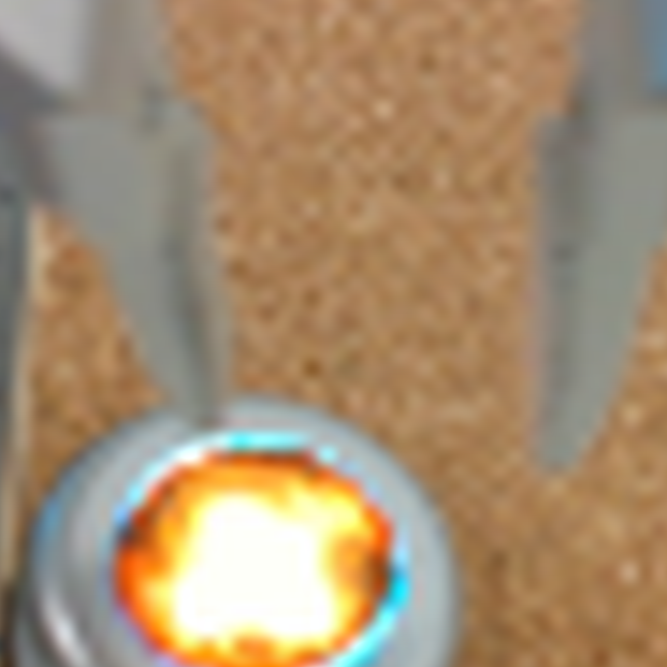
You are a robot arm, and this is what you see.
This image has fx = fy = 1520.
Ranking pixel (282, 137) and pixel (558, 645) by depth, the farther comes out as pixel (282, 137).
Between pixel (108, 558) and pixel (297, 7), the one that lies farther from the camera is pixel (297, 7).
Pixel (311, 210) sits 0.334 meters from the camera.
